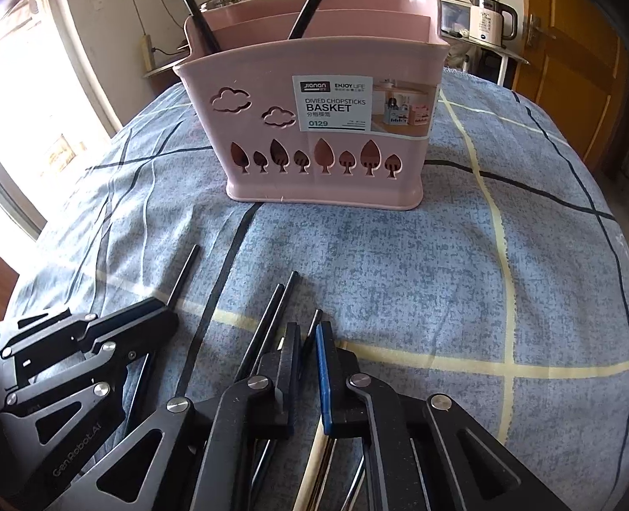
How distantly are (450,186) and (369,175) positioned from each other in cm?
6.7

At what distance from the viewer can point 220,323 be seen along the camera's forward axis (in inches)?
5.14

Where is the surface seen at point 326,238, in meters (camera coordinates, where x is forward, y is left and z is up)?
(0.153, -0.007, 0.010)

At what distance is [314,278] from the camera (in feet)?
0.461

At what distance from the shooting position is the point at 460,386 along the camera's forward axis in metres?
0.098

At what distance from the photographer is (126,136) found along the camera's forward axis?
0.312 metres

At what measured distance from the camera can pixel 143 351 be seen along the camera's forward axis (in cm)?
10.6

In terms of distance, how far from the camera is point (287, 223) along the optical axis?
163 mm

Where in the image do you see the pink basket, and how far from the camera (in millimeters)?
(307,143), 140 millimeters

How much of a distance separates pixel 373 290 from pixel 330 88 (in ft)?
0.344

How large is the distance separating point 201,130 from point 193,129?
0.014m

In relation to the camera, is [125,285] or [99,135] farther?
[99,135]

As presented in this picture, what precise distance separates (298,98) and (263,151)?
0.046 meters

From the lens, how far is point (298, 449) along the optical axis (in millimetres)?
94

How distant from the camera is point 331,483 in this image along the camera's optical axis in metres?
0.082

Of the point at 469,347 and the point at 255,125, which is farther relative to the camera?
the point at 255,125

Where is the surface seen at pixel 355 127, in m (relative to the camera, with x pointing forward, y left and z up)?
(0.125, -0.022, 0.068)

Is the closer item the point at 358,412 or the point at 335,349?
the point at 358,412
